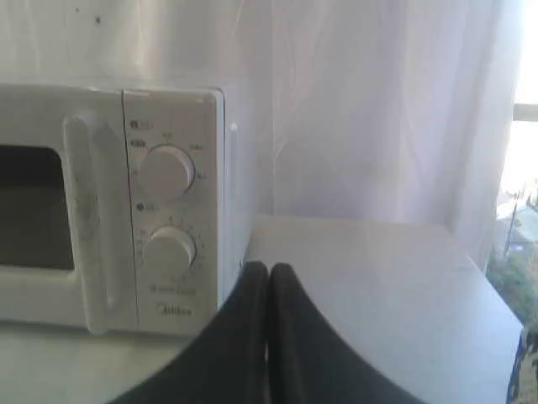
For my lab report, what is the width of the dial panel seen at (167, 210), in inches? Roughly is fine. That'd be about 3 in.
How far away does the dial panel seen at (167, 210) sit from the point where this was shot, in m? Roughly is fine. It's roughly 0.35 m from the lens.
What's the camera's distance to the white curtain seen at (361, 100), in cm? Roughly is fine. That's 68 cm.
